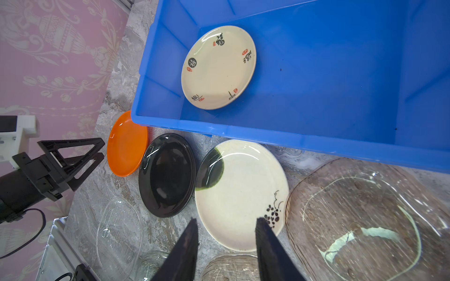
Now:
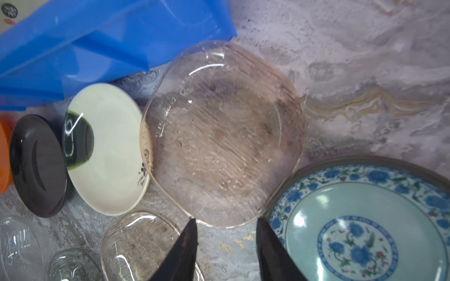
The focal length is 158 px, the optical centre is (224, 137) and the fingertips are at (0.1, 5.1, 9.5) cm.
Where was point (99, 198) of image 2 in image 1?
[213, 224]
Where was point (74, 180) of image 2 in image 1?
[197, 199]
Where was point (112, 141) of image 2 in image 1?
[240, 183]
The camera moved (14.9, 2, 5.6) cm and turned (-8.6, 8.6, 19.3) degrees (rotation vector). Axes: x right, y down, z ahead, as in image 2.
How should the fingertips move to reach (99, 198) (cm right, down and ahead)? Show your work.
Same point in image 1: (213, 224)
Lens distortion: small
Corrected for the turn = (213, 224) rotated by (8.6, -8.6, -19.3) degrees = (215, 199)
Shift in x = 215 - 99 = 116 px
Pixels from centre = 215 - 224 = -9 px
Depth = (focal length * move right - pixels from centre * move ahead) / shift = (158 * 14.9 - (-9) * 5.6) / 116 = (2354.2 - (-50.4)) / 116 = 2404.6 / 116 = 20.7 cm
Right of the camera ≈ -16.4 cm
Down from the camera ≈ 7.4 cm
From the fingertips = (right, down, depth) - fingertips = (-16.4, 7.4, 20.7) - (0.1, 5.1, 9.5) = (-16.5, 2.3, 11.2) cm
Between the fingers? no
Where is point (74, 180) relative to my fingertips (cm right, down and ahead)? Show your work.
Same point in image 1: (197, 199)
Lens distortion: small
Corrected for the turn = (197, 199) rotated by (8.6, -8.6, -19.3) degrees = (192, 184)
Shift in x = 192 - 74 = 118 px
Pixels from centre = 192 - 224 = -32 px
Depth = (focal length * move right - pixels from centre * move ahead) / shift = (158 * 14.9 - (-32) * 5.6) / 118 = (2354.2 - (-179.2)) / 118 = 2533.4 / 118 = 21.5 cm
Right of the camera ≈ -20.5 cm
Down from the camera ≈ 5.4 cm
From the fingertips = (right, down, depth) - fingertips = (-20.5, 5.4, 21.5) - (0.1, 5.1, 9.5) = (-20.6, 0.3, 12.0) cm
Between the fingers? no
